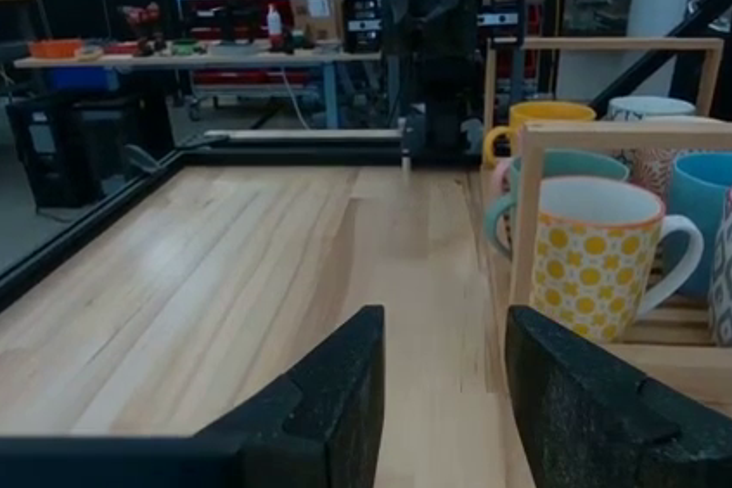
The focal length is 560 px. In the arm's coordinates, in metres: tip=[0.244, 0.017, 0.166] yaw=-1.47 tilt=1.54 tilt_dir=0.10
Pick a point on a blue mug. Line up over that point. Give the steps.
Blue mug: at (689, 199)
Where the gripper would land: below the image
Offset right in the image ≈ 0.199 m
Offset up in the image ≈ 0.299 m
Image right, in the arm's axes = (cos(yaw), sin(yaw)) = (cos(-1.47), sin(-1.47)) = (0.101, -0.995)
Image up, in the arm's axes = (-sin(yaw), cos(yaw)) = (0.995, 0.101)
Move = offset right · image right + offset up · image up = 0.199 · (0.101, -0.995) + 0.299 · (0.995, 0.101) = (0.318, -0.168) m
New position = tip + move = (0.244, 0.017) + (0.318, -0.168) = (0.562, -0.151) m
Length of the move = √(0.318² + (-0.168)²) = 0.360 m
Lined up to begin with (within 0.02 m)? 0.360 ≥ 0.02, so no
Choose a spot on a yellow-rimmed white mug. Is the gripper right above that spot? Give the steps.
Yellow-rimmed white mug: at (604, 224)
Where the gripper would land: below the image
Offset right in the image ≈ 0.102 m
Offset up in the image ≈ 0.200 m
Image right, in the arm's axes = (cos(yaw), sin(yaw)) = (cos(-1.47), sin(-1.47)) = (0.101, -0.995)
Image up, in the arm's axes = (-sin(yaw), cos(yaw)) = (0.995, 0.101)
Move = offset right · image right + offset up · image up = 0.102 · (0.101, -0.995) + 0.200 · (0.995, 0.101) = (0.209, -0.081) m
New position = tip + move = (0.244, 0.017) + (0.209, -0.081) = (0.453, -0.064) m
Length of the move = √(0.209² + (-0.081)²) = 0.224 m
Lined up (within 0.02 m)? 0.224 ≥ 0.02, so no
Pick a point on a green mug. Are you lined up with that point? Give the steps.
Green mug: at (566, 161)
Where the gripper would land: below the image
Offset right in the image ≈ 0.126 m
Offset up in the image ≈ 0.369 m
Image right, in the arm's axes = (cos(yaw), sin(yaw)) = (cos(-1.47), sin(-1.47)) = (0.101, -0.995)
Image up, in the arm's axes = (-sin(yaw), cos(yaw)) = (0.995, 0.101)
Move = offset right · image right + offset up · image up = 0.126 · (0.101, -0.995) + 0.369 · (0.995, 0.101) = (0.380, -0.088) m
New position = tip + move = (0.244, 0.017) + (0.380, -0.088) = (0.624, -0.071) m
Length of the move = √(0.380² + (-0.088)²) = 0.390 m
Lined up (within 0.02 m)? 0.390 ≥ 0.02, so no
